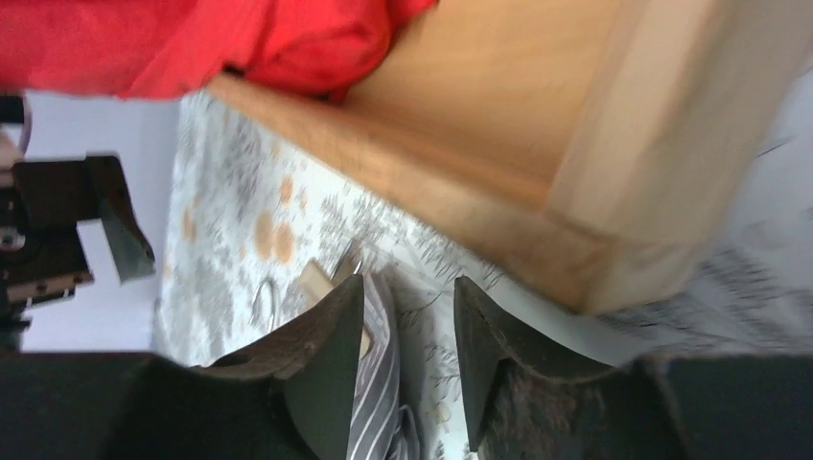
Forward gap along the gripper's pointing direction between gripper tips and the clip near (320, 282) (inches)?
2.3 in
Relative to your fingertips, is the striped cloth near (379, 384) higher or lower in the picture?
Lower
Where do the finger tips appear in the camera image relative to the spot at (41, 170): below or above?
Below
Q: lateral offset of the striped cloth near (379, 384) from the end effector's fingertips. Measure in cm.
Left 1.3 cm
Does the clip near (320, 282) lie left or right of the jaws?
Left
